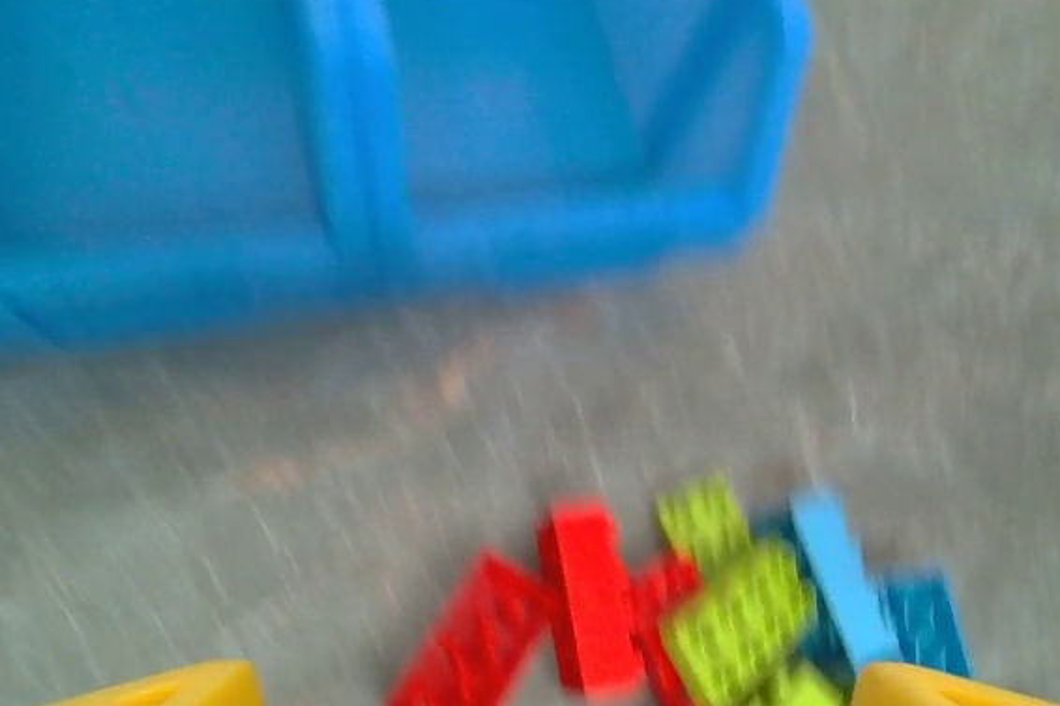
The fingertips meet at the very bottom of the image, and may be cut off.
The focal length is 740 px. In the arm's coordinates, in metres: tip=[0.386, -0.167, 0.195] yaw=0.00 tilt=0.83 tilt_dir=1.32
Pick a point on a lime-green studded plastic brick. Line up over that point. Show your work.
Lime-green studded plastic brick: pixel (748, 618)
Spot straight below the gripper: (434, 694)
Error right in the picture ≈ 0.108 m
Error up in the picture ≈ 0.025 m
Picture right, in the arm's axes = (cos(yaw), sin(yaw)) = (cos(0.00), sin(0.00)) = (1.000, 0.000)
Picture up, in the arm's axes = (-sin(yaw), cos(yaw)) = (0.000, 1.000)
Move = error right * picture right + error up * picture up = 0.108 * (1.000, 0.000) + 0.025 * (0.000, 1.000) = (0.108, 0.025) m
Target = tip + move = (0.386, -0.167) + (0.108, 0.025) = (0.494, -0.142) m
Distance to move = sqrt(0.108^2 + 0.025^2) = 0.111 m
Lined up before the move (within 0.02 m)? 0.111 >= 0.02, so no
